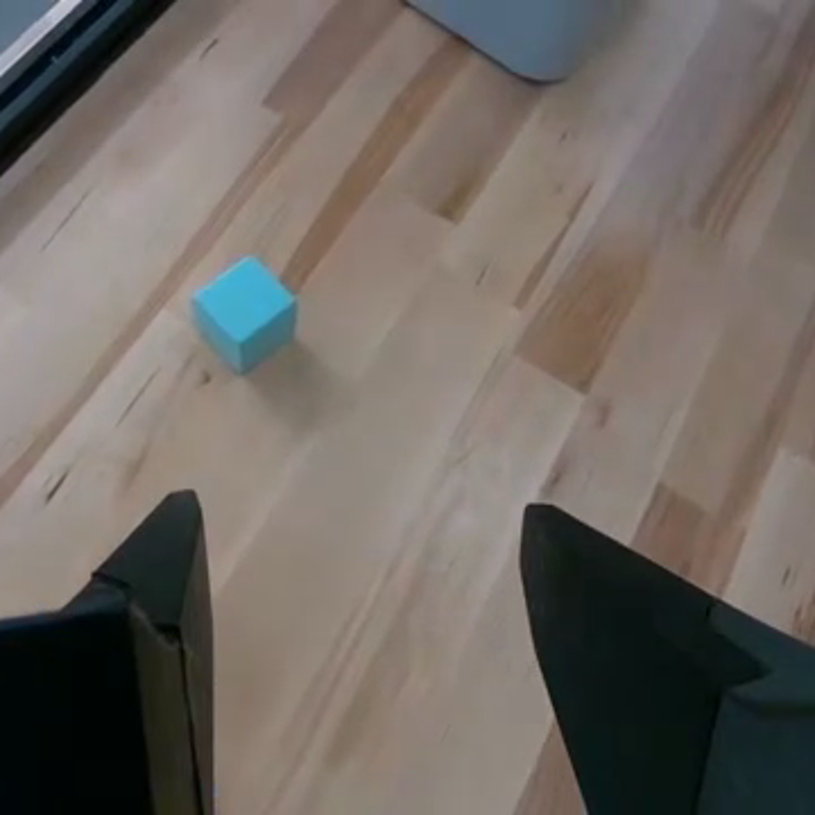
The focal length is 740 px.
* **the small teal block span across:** 0.037 meters
